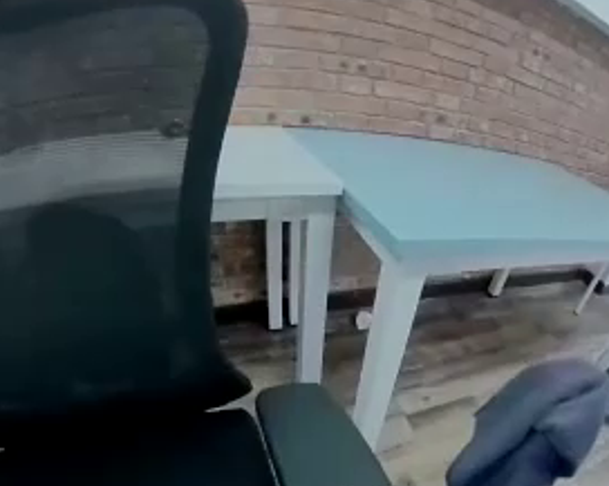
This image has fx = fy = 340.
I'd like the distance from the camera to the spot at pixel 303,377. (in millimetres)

806 mm.

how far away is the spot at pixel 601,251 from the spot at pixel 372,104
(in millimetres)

833 mm.

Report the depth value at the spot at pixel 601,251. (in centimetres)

52.8 cm.

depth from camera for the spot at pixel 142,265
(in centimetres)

37.2 cm.

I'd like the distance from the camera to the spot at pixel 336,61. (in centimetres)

103.3 cm.

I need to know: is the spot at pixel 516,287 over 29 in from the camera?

Yes.

